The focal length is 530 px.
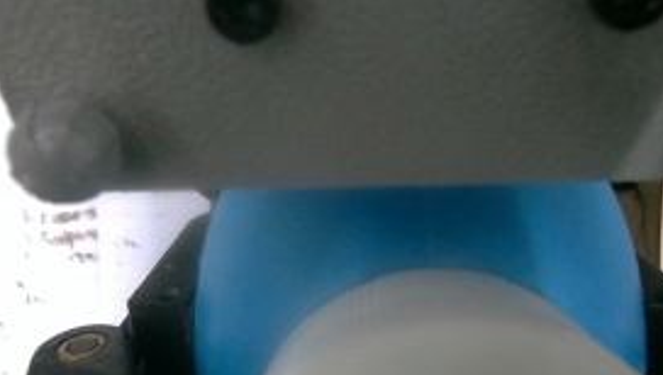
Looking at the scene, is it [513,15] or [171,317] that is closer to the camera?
[513,15]

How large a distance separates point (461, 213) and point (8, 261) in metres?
0.279

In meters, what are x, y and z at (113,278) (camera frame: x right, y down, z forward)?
(-0.115, 0.049, 0.279)

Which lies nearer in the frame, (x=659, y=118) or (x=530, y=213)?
(x=659, y=118)

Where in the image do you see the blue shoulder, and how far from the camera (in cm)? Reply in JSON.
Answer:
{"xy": [405, 247], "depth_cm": 7.7}

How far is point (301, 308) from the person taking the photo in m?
0.079

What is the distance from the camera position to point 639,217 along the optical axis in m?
0.349

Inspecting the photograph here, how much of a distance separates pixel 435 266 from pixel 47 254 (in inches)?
10.34

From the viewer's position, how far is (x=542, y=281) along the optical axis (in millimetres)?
78

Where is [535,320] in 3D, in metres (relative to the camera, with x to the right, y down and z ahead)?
(0.025, 0.016, 0.063)

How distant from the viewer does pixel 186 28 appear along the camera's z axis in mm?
50

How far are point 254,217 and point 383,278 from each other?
0.080ft

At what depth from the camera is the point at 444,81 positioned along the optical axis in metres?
0.052

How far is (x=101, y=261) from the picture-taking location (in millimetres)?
278

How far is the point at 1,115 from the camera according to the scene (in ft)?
0.900

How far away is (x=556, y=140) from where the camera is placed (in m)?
0.055

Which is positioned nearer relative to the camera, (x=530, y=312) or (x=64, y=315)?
(x=530, y=312)
